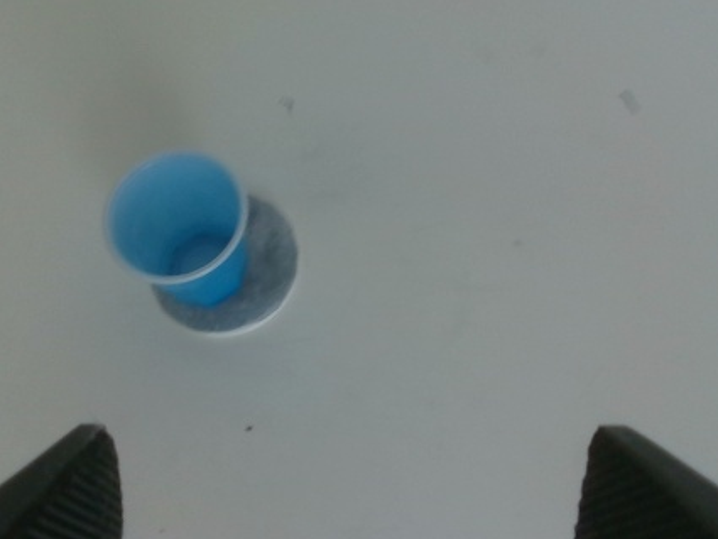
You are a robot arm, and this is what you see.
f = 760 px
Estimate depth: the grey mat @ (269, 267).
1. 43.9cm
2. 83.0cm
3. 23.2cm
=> 1.
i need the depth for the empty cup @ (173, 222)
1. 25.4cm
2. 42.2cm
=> 2.
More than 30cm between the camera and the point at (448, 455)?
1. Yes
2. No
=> 1.
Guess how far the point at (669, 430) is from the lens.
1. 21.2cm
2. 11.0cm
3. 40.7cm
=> 3.
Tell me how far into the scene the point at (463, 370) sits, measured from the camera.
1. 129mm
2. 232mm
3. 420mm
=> 3.
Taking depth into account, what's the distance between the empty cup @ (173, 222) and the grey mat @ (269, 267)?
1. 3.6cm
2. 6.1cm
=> 2.
